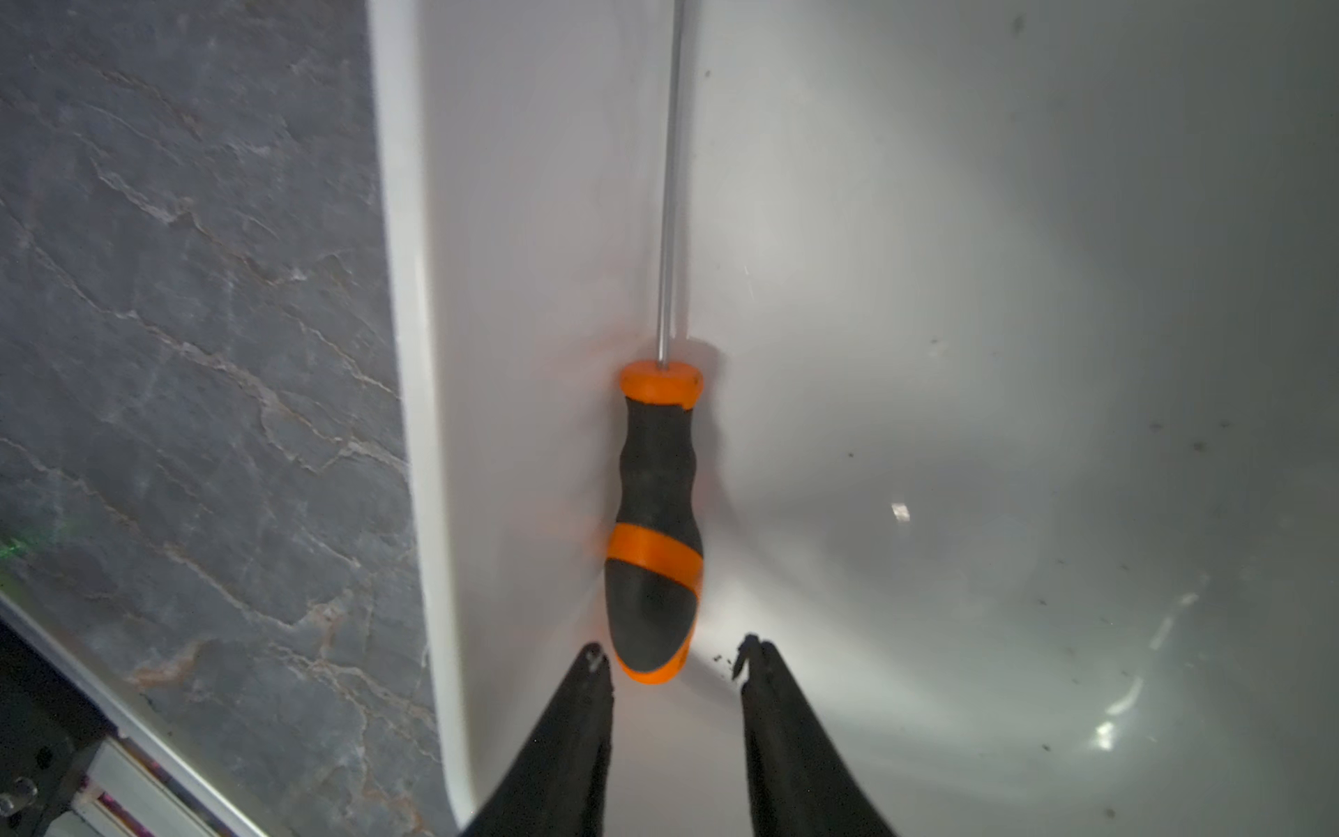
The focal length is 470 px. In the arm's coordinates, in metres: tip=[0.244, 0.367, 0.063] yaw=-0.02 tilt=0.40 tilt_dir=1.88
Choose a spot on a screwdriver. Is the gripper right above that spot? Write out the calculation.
Screwdriver: at (653, 565)
Where the gripper would land: (687, 610)
Error right in the image ≈ -0.009 m
Error up in the image ≈ 0.012 m
Image right, in the arm's axes = (cos(yaw), sin(yaw)) = (cos(-0.02), sin(-0.02)) = (1.000, -0.020)
Image up, in the arm's axes = (-sin(yaw), cos(yaw)) = (0.020, 1.000)
Move = error right * image right + error up * image up = -0.009 * (1.000, -0.020) + 0.012 * (0.020, 1.000) = (-0.009, 0.012) m
Target = tip + move = (0.244, 0.367) + (-0.009, 0.012) = (0.235, 0.379) m
Distance to move = sqrt((-0.009)^2 + 0.012^2) = 0.015 m
Lined up (within 0.02 m)? 0.015 < 0.02, so yes
